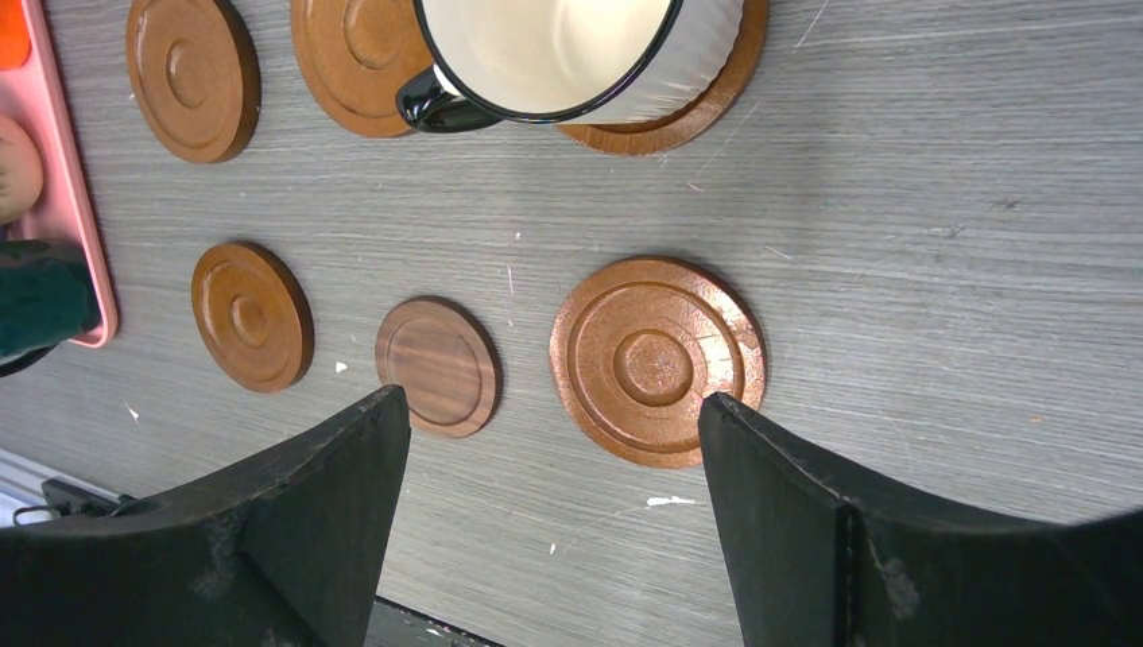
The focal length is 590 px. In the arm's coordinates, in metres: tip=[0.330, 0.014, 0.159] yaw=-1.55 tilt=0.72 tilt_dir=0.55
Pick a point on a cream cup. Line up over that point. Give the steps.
Cream cup: at (580, 54)
Going straight down, the gripper lands at: (678, 296)
Error right in the image ≈ -0.048 m
Error up in the image ≈ 0.107 m
Image right, in the arm's axes = (cos(yaw), sin(yaw)) = (cos(-1.55), sin(-1.55)) = (0.021, -1.000)
Image up, in the arm's axes = (-sin(yaw), cos(yaw)) = (1.000, 0.021)
Move = error right × image right + error up × image up = -0.048 × (0.021, -1.000) + 0.107 × (1.000, 0.021) = (0.106, 0.050) m
Goal = tip + move = (0.330, 0.014) + (0.106, 0.050) = (0.436, 0.064) m
Distance to move = √(0.106² + 0.050²) = 0.117 m
Lined up already (within 0.02 m)? 0.117 ≥ 0.02, so no
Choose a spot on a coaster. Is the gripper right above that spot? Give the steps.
Coaster: at (715, 95)
Going straight down, the gripper lands at: (678, 296)
Error right in the image ≈ 0.013 m
Error up in the image ≈ 0.088 m
Image right, in the arm's axes = (cos(yaw), sin(yaw)) = (cos(-1.55), sin(-1.55)) = (0.021, -1.000)
Image up, in the arm's axes = (-sin(yaw), cos(yaw)) = (1.000, 0.021)
Move = error right × image right + error up × image up = 0.013 × (0.021, -1.000) + 0.088 × (1.000, 0.021) = (0.088, -0.011) m
Goal = tip + move = (0.330, 0.014) + (0.088, -0.011) = (0.418, 0.003) m
Distance to move = √(0.088² + (-0.011)²) = 0.089 m
Lined up (within 0.02 m)? 0.089 ≥ 0.02, so no
